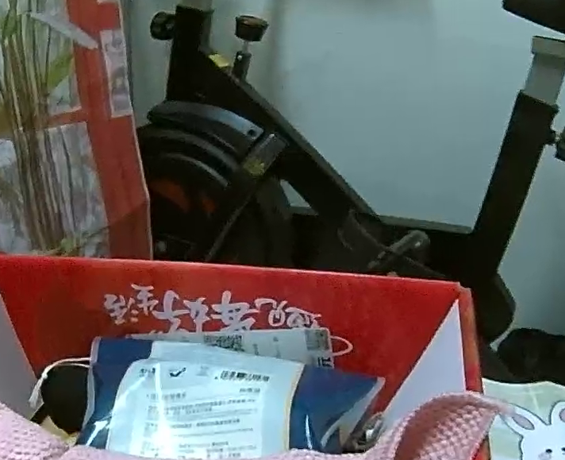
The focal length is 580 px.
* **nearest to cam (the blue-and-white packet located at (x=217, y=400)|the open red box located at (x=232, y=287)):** blue-and-white packet
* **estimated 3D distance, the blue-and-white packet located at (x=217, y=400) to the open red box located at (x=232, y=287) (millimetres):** 81
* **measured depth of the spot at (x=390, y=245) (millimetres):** 816
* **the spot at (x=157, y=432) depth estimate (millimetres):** 265
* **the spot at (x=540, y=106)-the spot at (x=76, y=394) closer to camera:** spot at (x=76, y=394)
